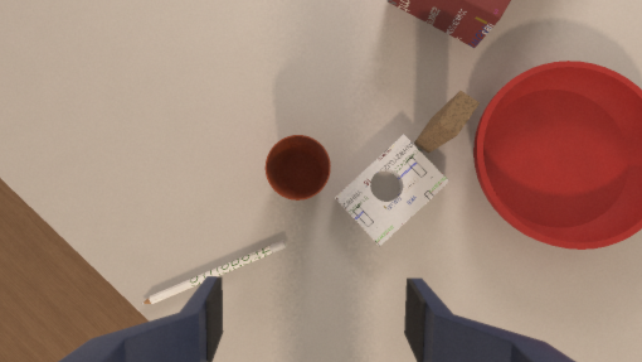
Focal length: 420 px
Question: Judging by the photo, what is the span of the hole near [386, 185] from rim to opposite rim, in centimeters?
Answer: 2.7

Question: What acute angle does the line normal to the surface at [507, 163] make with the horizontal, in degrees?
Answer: 90

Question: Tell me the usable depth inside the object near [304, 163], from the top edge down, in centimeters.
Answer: 4.9

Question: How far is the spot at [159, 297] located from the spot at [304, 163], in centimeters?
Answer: 16.6

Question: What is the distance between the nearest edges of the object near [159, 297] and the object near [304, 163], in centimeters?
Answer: 4.0

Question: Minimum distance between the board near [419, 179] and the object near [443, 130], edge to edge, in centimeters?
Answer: 0.4

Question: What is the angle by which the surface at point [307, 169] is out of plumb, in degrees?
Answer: 90

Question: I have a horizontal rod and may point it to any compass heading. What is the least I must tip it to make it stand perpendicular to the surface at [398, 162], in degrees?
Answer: 90

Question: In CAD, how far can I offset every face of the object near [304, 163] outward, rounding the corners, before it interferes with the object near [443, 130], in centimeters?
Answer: 7.5

